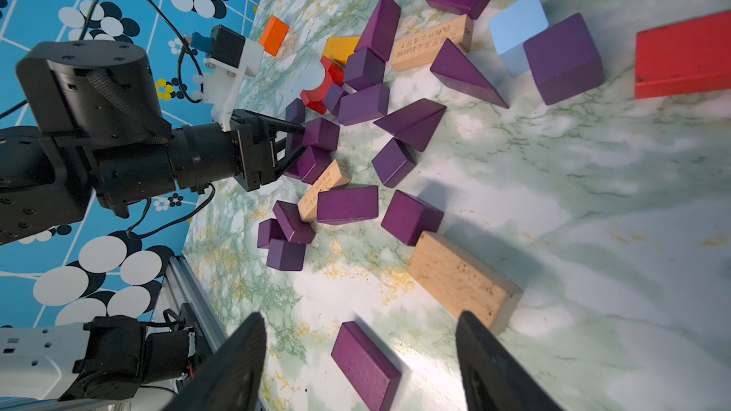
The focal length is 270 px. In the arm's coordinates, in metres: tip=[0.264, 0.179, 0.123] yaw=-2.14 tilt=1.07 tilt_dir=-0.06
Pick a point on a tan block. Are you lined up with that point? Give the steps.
Tan block: at (451, 274)
Where the gripper would land if lowered vertically: (477, 314)
Error right in the picture ~ -0.001 m
Error up in the picture ~ 0.022 m
Picture right, in the arm's axes = (cos(yaw), sin(yaw)) = (cos(-2.14), sin(-2.14)) = (-0.539, -0.842)
Picture up, in the arm's axes = (-sin(yaw), cos(yaw)) = (0.842, -0.539)
Move = error right * picture right + error up * picture up = -0.001 * (-0.539, -0.842) + 0.022 * (0.842, -0.539) = (0.019, -0.011) m
Target = tip + move = (0.264, 0.179) + (0.019, -0.011) = (0.283, 0.168) m
Length of the move = sqrt(0.019**2 + (-0.011)**2) = 0.022 m
Lined up (within 0.02 m)? 0.022 >= 0.02, so no
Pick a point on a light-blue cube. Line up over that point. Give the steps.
Light-blue cube: at (522, 19)
Where the gripper would land if lowered vertically: (477, 314)
Error right in the picture ~ 0.066 m
Error up in the picture ~ 0.159 m
Picture right, in the arm's axes = (cos(yaw), sin(yaw)) = (cos(-2.14), sin(-2.14)) = (-0.539, -0.842)
Picture up, in the arm's axes = (-sin(yaw), cos(yaw)) = (0.842, -0.539)
Move = error right * picture right + error up * picture up = 0.066 * (-0.539, -0.842) + 0.159 * (0.842, -0.539) = (0.098, -0.141) m
Target = tip + move = (0.264, 0.179) + (0.098, -0.141) = (0.362, 0.038) m
Length of the move = sqrt(0.098**2 + (-0.141)**2) = 0.172 m
Lined up to begin with (within 0.02 m)? 0.172 >= 0.02, so no
